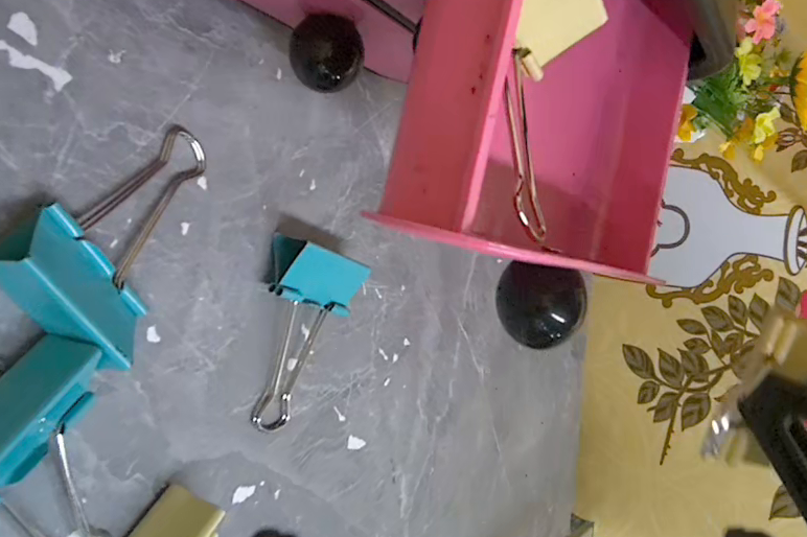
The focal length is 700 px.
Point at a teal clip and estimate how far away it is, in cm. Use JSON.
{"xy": [51, 269], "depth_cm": 20.5}
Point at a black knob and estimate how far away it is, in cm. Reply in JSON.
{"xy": [539, 295], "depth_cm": 22.3}
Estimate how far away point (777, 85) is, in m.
0.554
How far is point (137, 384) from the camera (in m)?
0.251
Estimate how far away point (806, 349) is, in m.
0.233
